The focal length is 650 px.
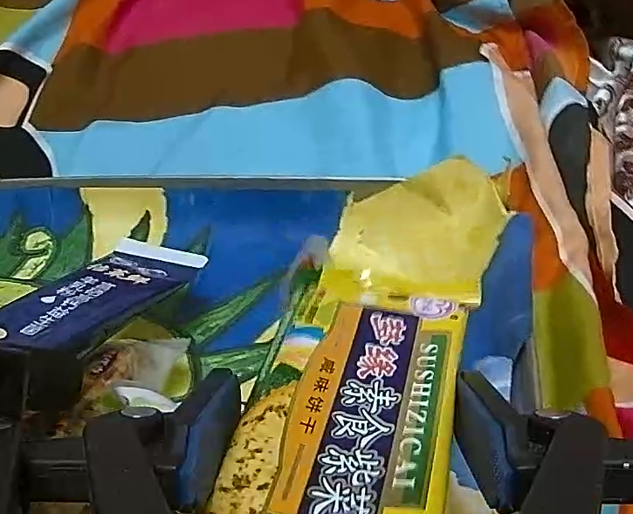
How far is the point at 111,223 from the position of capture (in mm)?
343

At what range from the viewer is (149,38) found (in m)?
0.429

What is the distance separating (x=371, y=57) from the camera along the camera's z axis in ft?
1.296

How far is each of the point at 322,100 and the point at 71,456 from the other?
12.46 inches

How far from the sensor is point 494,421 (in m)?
0.105

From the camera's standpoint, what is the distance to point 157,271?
0.257 meters

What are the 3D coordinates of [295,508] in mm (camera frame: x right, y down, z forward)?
(-4, 46, 112)

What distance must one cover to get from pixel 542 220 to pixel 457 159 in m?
0.051

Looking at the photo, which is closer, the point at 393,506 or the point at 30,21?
the point at 393,506

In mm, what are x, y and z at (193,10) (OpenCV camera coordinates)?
(-90, -176, 440)

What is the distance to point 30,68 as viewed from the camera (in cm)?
42.8

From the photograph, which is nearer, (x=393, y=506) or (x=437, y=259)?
(x=393, y=506)

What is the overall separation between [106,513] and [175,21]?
42.2cm

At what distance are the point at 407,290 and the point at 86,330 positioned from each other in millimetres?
113

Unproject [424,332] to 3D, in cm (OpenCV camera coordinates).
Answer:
(2.4, 1.7, 14.5)

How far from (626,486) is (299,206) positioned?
251 mm

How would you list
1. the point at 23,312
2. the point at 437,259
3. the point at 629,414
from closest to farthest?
the point at 629,414, the point at 23,312, the point at 437,259

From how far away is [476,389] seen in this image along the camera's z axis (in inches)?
4.75

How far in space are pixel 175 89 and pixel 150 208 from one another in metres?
0.104

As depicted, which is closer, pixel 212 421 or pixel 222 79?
pixel 212 421

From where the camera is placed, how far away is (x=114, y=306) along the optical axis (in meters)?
0.226

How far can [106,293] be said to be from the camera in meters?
0.233

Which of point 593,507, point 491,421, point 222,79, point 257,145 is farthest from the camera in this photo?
point 222,79
